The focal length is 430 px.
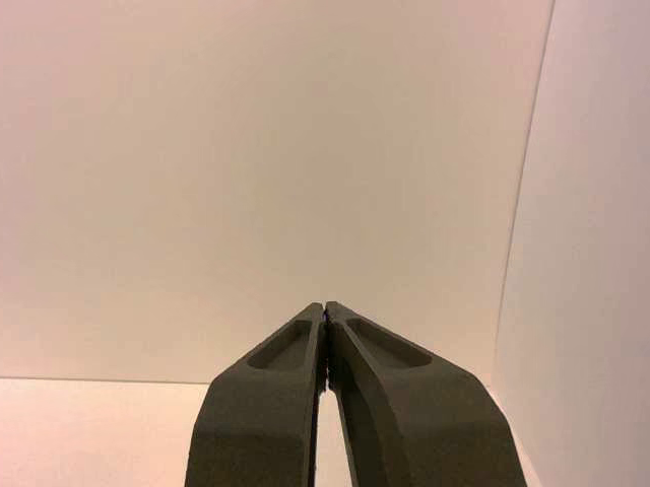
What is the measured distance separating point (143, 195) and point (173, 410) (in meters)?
0.314

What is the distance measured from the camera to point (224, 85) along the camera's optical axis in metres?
0.515

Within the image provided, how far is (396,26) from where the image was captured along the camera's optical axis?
496 mm

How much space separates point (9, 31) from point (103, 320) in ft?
1.300

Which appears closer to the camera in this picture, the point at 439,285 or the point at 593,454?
the point at 593,454

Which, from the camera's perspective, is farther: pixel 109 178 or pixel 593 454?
pixel 109 178

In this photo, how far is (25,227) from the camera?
0.581 m

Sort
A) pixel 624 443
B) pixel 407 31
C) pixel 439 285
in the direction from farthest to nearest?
1. pixel 439 285
2. pixel 407 31
3. pixel 624 443

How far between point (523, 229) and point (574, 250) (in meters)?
0.098

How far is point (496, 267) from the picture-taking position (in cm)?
59.4

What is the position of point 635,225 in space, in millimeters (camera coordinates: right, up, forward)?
(268, 15, 386)

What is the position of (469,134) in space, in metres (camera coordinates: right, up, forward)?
(0.176, 0.133, 0.537)

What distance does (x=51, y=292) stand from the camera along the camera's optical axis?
0.613 meters

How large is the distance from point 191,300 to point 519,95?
50.2 cm

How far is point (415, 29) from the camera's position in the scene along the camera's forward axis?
0.497 meters

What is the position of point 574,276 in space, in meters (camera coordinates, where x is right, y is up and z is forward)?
(0.260, -0.035, 0.464)

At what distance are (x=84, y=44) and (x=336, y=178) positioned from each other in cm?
34.5

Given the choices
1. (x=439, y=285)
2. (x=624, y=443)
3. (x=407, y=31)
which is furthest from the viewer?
(x=439, y=285)

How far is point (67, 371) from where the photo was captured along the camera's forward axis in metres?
0.657

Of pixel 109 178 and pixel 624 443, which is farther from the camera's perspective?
pixel 109 178

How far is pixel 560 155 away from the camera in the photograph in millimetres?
486

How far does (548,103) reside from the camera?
50.3 centimetres

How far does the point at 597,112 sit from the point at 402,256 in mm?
267
